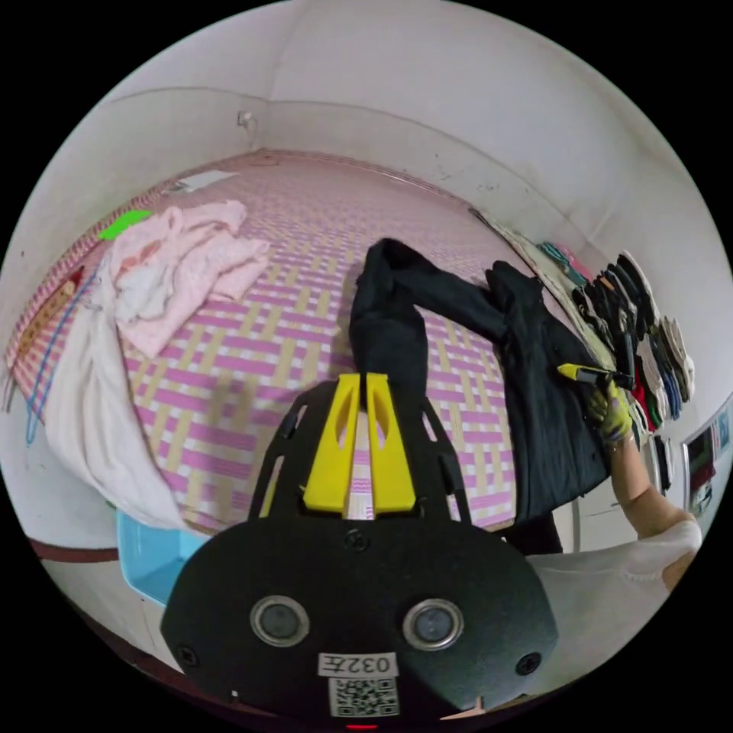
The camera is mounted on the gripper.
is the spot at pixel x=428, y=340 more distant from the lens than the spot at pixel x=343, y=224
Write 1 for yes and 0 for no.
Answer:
0
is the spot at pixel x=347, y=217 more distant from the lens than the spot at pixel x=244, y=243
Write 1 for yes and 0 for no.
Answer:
1
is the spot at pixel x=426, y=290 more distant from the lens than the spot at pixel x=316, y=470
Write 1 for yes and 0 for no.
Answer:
1
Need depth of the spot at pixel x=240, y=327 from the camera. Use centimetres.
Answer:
approximately 20.4 centimetres
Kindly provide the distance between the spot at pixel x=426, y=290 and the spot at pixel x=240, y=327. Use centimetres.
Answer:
approximately 25.5 centimetres
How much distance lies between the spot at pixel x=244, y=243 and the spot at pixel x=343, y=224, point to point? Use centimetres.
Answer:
approximately 27.5 centimetres
